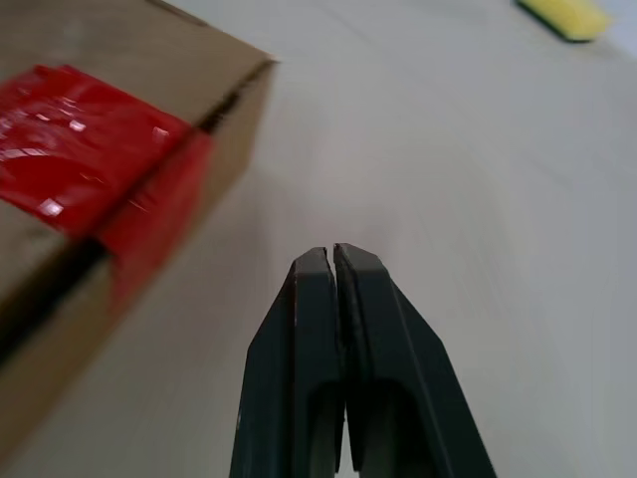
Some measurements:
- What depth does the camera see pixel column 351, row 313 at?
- About 6.7 cm from the camera.
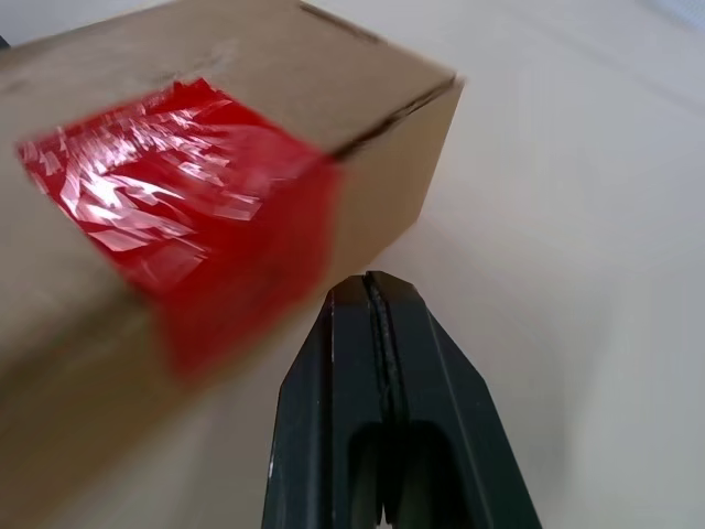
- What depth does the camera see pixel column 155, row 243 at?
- About 7.6 cm from the camera.
